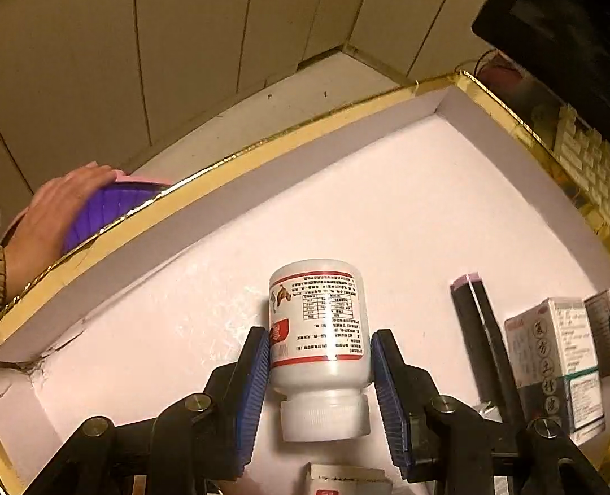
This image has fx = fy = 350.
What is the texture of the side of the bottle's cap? Fine ridges
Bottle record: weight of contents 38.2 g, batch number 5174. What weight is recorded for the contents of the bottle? 38.2 g
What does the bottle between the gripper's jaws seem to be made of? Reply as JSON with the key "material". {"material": "plastic"}
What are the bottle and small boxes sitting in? A shallow white box with gold edges
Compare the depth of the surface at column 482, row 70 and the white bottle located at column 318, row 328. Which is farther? The surface at column 482, row 70.
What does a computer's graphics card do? It processes images and video so they can be shown on a screen.
